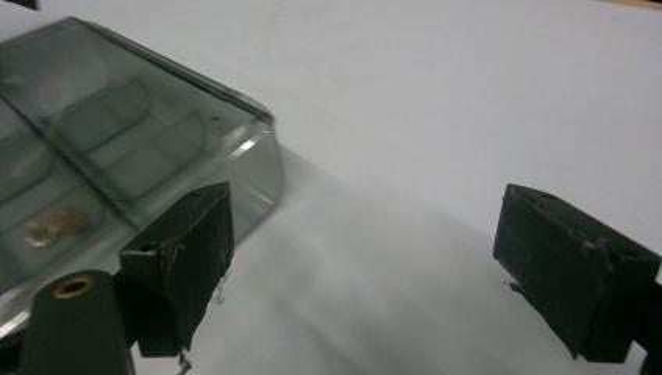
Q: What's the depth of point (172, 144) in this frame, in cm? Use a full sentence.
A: The camera sees point (172, 144) at a depth of 19.7 cm.
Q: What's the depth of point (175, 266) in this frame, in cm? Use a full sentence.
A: The camera sees point (175, 266) at a depth of 6.5 cm.
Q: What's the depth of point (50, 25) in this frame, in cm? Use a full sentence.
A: The camera sees point (50, 25) at a depth of 20.7 cm.
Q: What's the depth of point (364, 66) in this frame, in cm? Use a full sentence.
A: The camera sees point (364, 66) at a depth of 24.0 cm.
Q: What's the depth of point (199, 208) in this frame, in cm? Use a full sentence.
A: The camera sees point (199, 208) at a depth of 7.8 cm.
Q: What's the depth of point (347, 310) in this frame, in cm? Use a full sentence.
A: The camera sees point (347, 310) at a depth of 12.9 cm.
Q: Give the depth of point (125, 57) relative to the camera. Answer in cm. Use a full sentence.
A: The distance from the camera to point (125, 57) comes out to 19.4 cm.
